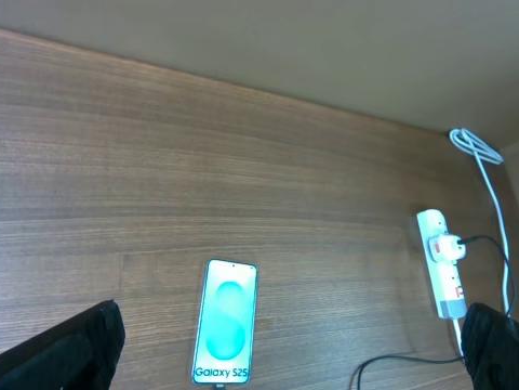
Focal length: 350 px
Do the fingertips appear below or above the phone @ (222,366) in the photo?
above
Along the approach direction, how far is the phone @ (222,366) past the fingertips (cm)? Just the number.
21.3
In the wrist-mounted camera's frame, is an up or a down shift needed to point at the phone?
down
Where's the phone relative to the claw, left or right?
left
